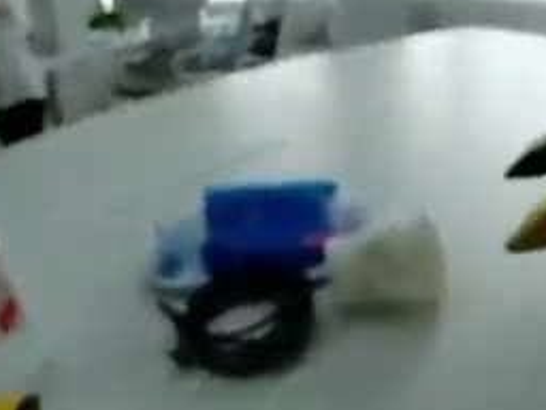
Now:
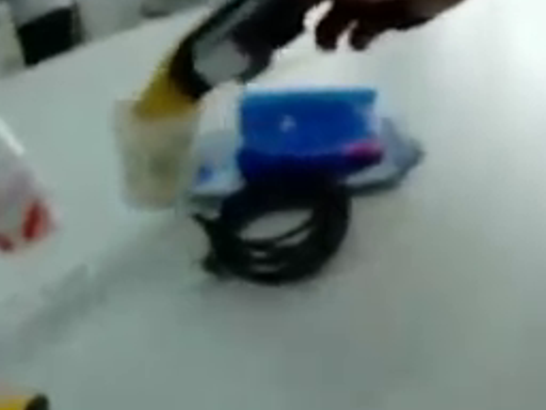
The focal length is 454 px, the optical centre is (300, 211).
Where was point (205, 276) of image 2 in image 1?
[175, 370]
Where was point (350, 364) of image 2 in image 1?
out of view
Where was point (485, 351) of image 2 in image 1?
out of view
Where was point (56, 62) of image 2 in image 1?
[31, 145]
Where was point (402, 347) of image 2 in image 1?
out of view
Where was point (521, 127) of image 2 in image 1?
[480, 210]
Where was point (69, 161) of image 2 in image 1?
[43, 249]
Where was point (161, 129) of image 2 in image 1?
moved
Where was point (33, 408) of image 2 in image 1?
on the gripper
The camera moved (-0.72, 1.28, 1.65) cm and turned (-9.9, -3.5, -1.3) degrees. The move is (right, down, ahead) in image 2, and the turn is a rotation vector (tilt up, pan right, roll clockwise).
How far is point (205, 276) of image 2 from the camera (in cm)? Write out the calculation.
Same point in image 1: (175, 370)
Lens distortion: too large to triangulate
Depth by eye ≈ 32.1 cm
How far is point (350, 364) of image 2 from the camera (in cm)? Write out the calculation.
Same point in image 1: out of view, so can't triangulate
Depth by eye ≈ 25.1 cm
